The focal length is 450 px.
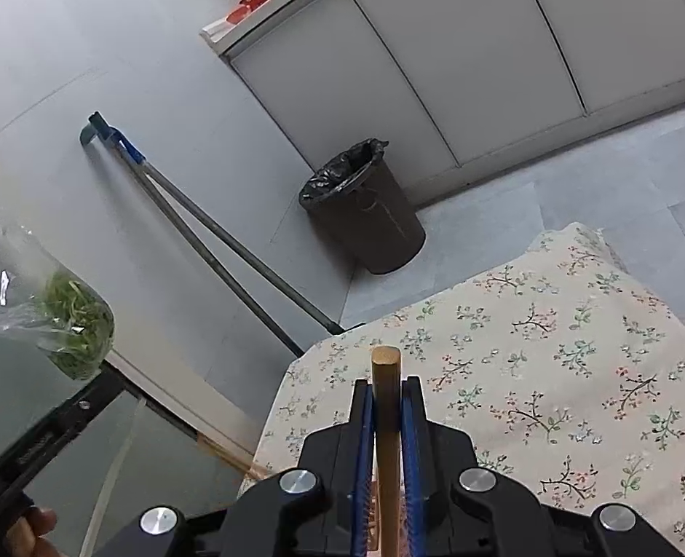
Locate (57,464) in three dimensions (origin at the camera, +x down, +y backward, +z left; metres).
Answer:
(0.225, -0.442, 0.361)

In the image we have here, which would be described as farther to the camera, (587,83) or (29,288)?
(587,83)

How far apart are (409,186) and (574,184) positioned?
50.8cm

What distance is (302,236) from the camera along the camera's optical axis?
4.039ft

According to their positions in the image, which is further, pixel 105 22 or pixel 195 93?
pixel 195 93

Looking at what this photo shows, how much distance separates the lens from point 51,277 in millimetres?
410

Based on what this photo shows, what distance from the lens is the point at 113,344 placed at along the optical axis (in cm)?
56.2

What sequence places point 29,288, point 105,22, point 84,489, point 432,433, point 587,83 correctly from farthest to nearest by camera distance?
1. point 587,83
2. point 105,22
3. point 84,489
4. point 29,288
5. point 432,433

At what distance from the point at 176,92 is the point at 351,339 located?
75.0 centimetres

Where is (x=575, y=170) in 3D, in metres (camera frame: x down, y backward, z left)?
(-0.297, -1.076, -0.625)

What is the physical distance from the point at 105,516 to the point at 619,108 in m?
1.44

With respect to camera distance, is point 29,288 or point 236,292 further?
point 236,292

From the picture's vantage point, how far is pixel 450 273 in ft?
3.66

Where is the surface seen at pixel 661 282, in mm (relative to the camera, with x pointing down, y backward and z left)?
(6, -694, -599)

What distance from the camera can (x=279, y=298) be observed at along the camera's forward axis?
107.2 cm

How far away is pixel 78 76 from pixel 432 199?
41.60 inches

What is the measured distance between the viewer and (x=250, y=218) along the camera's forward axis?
107.9 centimetres

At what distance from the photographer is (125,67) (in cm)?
85.3

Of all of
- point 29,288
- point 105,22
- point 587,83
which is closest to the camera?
point 29,288

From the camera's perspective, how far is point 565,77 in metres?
1.00

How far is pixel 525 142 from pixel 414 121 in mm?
327

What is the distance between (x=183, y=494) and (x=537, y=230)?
943 mm

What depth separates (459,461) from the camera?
8.5 cm
